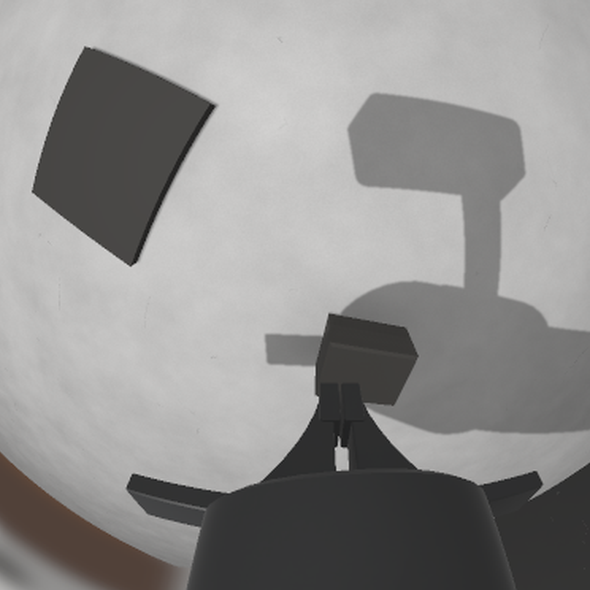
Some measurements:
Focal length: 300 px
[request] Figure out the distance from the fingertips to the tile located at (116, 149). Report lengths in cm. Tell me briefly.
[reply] 13.7 centimetres.
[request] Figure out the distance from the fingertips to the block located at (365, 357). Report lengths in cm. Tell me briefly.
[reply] 2.2 centimetres.
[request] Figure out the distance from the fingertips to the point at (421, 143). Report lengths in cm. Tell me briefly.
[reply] 10.3 centimetres.
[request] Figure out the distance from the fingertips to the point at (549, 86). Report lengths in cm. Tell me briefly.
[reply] 16.9 centimetres.
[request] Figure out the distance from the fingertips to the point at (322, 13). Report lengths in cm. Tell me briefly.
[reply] 14.9 centimetres.
